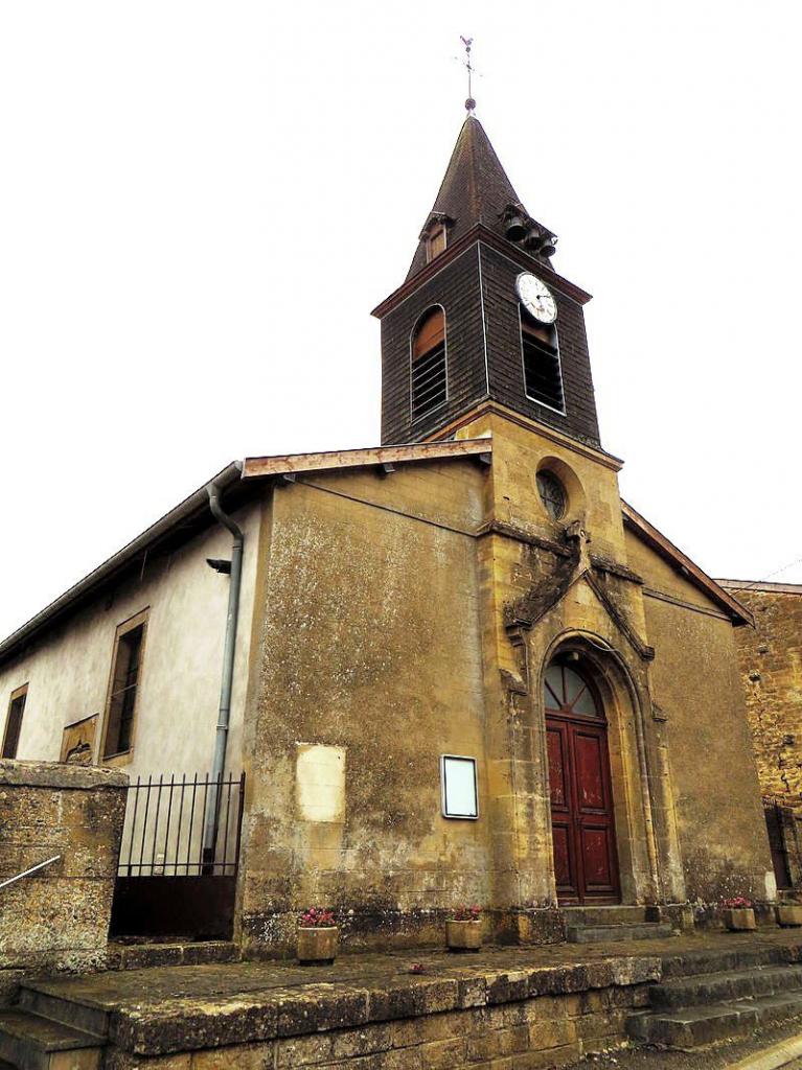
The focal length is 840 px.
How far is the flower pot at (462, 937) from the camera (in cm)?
795.7
